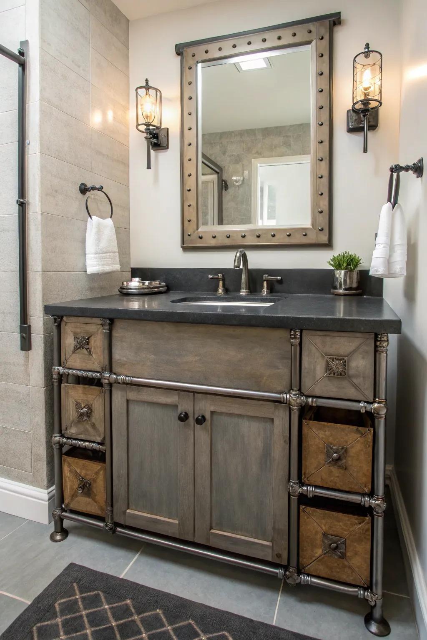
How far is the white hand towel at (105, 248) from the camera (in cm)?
176.3
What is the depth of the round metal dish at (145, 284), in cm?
186.6
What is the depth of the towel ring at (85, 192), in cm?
176.4
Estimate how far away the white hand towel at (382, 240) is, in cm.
130.4
